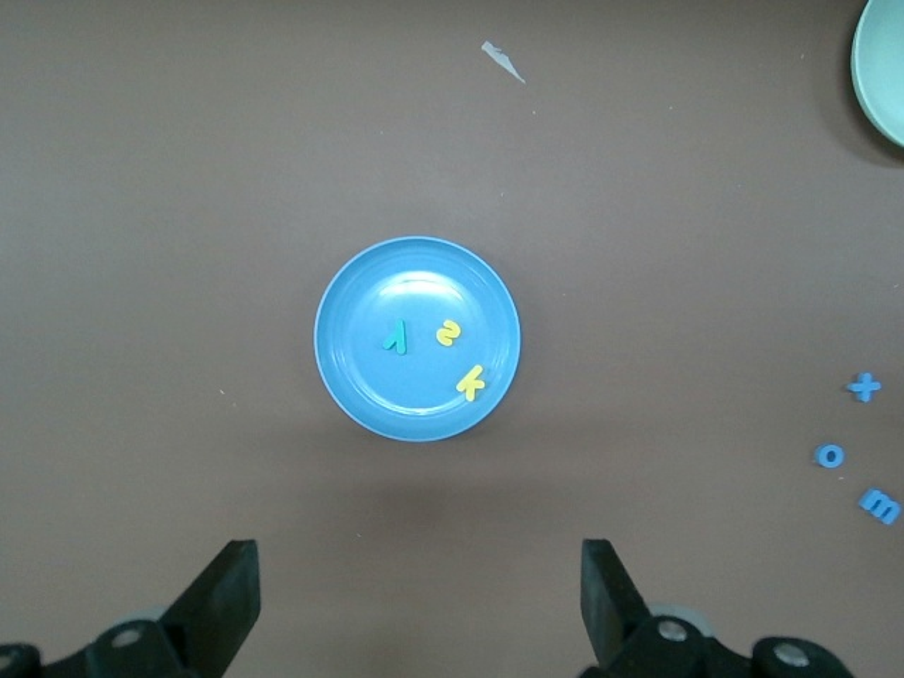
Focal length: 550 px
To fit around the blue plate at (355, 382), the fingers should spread 19.8cm.
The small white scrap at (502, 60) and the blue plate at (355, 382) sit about 34.8cm from each other.
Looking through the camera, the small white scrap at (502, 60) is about 53.3cm away.
